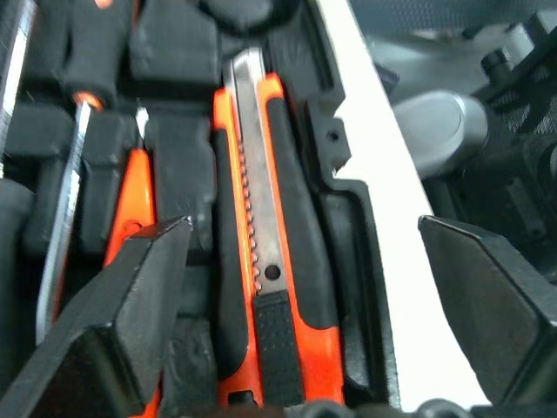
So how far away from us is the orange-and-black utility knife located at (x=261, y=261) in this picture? Approx. 11.2 centimetres
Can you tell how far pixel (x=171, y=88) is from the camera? Approx. 13.9 centimetres
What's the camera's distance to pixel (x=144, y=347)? Approx. 6.7 centimetres
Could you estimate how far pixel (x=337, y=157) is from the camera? Approx. 12.6 centimetres
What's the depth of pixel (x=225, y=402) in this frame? Approx. 9.5 centimetres
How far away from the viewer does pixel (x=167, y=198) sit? Approx. 11.0 centimetres
